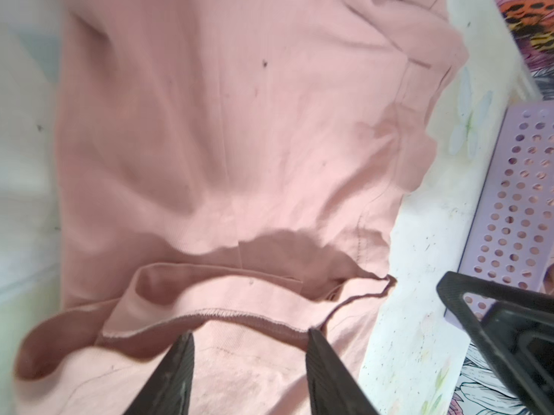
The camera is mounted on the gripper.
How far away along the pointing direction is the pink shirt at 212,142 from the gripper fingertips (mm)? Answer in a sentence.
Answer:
The along-axis distance from the fingertips to the pink shirt at 212,142 works out to 46 millimeters.
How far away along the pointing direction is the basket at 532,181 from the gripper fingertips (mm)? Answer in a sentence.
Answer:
Only counting the approach direction, the basket at 532,181 is forward of the fingertip plane by 235 millimeters.
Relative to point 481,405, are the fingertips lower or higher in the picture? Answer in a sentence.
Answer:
The fingertips are higher in the picture.
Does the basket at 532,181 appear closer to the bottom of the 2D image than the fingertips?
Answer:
No.
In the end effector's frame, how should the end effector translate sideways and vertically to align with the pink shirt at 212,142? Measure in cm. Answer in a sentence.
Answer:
Aligning the claw with the pink shirt at 212,142 in the gripper frame takes 1.5 centimeters to the left and 6.1 centimeters up.
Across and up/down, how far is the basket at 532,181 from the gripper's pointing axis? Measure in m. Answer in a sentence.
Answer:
The in-plane displacement from the gripper axis to the basket at 532,181 amounts to 0.363 meters to the right and 0.033 meters down.
